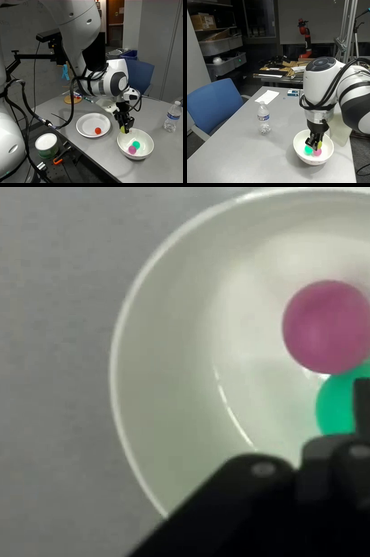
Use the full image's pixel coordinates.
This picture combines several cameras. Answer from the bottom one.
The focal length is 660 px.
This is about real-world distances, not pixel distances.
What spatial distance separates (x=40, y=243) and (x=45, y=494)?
15.5 centimetres

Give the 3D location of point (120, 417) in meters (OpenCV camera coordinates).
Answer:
(-0.025, 0.018, 0.279)

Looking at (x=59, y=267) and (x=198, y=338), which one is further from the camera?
(x=59, y=267)

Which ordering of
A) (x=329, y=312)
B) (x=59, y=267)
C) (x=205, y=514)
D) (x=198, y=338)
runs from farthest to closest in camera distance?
(x=59, y=267) > (x=198, y=338) > (x=329, y=312) > (x=205, y=514)

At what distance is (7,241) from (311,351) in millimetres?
175

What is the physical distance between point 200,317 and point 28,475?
0.587 ft

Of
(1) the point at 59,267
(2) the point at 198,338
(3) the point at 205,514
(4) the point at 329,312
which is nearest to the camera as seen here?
(3) the point at 205,514

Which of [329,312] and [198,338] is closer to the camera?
[329,312]

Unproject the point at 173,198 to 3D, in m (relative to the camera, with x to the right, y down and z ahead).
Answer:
(-0.005, -0.081, 0.312)

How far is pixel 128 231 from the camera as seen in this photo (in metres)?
0.33

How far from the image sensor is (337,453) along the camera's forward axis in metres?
0.12

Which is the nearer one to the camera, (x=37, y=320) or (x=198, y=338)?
(x=198, y=338)

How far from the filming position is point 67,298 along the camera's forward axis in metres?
0.36

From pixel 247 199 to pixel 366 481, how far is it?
0.13 metres

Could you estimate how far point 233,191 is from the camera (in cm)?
29.8

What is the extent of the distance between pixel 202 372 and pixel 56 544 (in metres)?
0.18

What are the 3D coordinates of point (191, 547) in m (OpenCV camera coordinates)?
(0.001, 0.026, 0.102)

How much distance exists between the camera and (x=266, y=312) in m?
0.30

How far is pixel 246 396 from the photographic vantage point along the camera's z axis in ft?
1.04

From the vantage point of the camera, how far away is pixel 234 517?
0.353 feet

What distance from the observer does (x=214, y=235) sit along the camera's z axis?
0.808ft

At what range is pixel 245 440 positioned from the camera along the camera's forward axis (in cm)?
32.4

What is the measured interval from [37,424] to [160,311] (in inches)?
6.21
